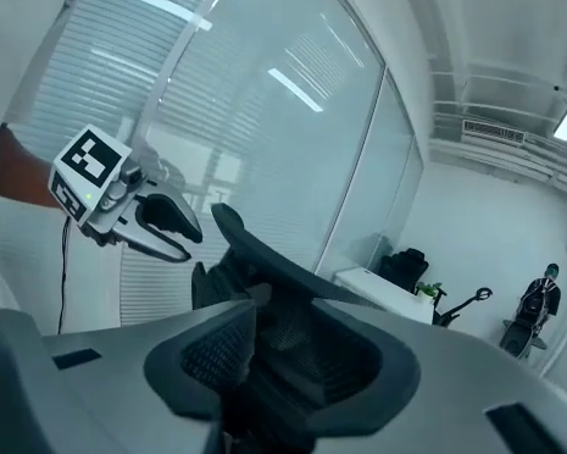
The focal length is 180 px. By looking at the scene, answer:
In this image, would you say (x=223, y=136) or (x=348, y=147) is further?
(x=348, y=147)

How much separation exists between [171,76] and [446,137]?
3.72 m

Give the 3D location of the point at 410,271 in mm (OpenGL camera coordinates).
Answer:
(1783, -659, -2286)

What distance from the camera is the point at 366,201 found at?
4.573ft

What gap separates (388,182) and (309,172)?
113.0cm

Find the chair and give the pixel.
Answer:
(259,265)

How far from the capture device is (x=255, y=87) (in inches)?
21.41

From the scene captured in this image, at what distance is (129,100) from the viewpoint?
347mm

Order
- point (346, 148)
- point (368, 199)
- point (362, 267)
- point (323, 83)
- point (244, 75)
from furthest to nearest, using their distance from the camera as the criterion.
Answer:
1. point (362, 267)
2. point (368, 199)
3. point (346, 148)
4. point (323, 83)
5. point (244, 75)

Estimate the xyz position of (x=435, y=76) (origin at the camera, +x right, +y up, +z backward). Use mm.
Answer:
(2101, 2008, -1578)

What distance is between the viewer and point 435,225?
8.136ft

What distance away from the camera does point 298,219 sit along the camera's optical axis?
0.95 meters

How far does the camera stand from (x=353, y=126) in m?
0.96

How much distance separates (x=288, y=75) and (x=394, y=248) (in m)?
2.94

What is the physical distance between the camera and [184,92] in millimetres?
422

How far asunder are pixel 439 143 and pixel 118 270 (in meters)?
3.75

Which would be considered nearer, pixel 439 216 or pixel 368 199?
pixel 368 199

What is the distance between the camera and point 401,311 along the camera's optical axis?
3.716 ft
